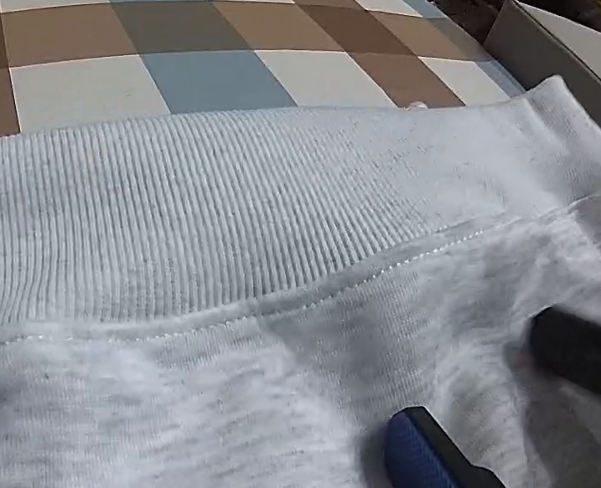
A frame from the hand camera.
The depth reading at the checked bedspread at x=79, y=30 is 0.24 m.
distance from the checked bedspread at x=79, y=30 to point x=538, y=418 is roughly 0.26 m
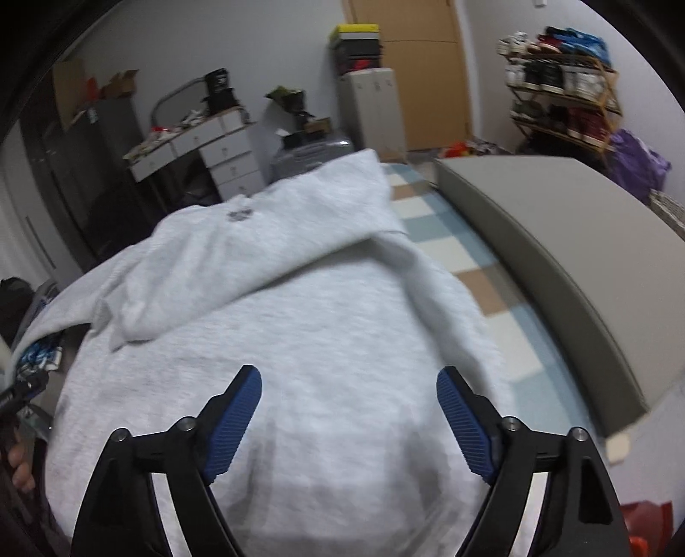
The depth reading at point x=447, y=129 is 1.86 m.
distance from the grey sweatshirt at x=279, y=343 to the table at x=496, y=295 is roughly 0.21 m
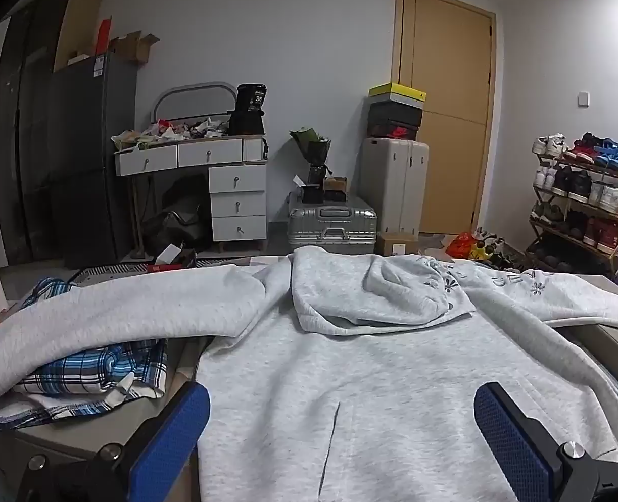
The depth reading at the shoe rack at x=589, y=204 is 1.08 m.
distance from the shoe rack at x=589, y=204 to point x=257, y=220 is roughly 1.84 m
